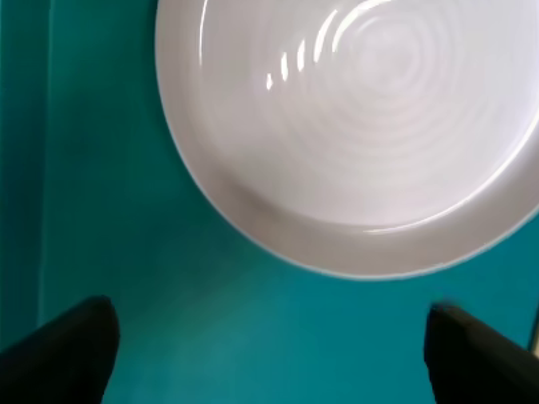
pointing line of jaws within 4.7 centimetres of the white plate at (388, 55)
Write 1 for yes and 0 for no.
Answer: 0
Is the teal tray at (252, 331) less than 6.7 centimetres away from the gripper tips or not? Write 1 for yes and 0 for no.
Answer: 0
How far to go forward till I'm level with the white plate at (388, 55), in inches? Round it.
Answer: 4 inches
